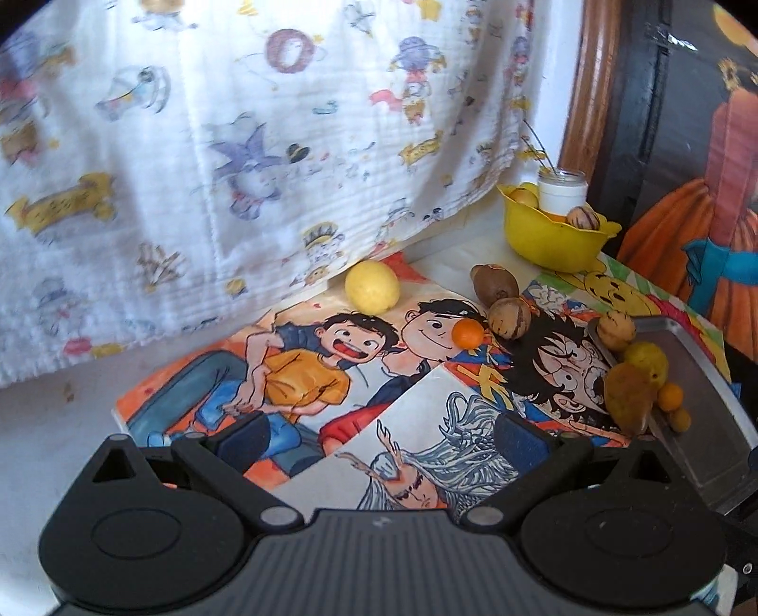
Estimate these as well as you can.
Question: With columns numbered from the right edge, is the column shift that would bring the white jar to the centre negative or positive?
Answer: positive

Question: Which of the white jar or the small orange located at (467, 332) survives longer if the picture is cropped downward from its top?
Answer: the small orange

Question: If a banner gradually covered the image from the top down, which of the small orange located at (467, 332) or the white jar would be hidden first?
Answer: the white jar

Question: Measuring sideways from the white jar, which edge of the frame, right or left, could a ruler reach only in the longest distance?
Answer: left

